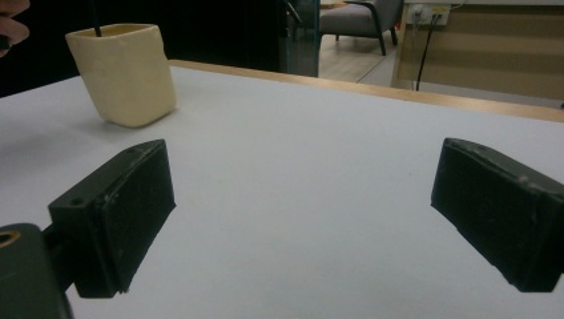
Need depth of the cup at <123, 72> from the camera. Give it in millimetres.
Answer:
Looks like 326 mm.
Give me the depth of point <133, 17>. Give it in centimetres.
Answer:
It's 108.7 cm away.
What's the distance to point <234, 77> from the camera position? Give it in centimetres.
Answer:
Close to 53.1 cm.
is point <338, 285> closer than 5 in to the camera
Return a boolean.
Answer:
False
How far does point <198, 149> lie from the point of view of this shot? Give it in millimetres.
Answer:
Its depth is about 320 mm.
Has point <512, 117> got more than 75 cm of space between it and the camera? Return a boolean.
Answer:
False
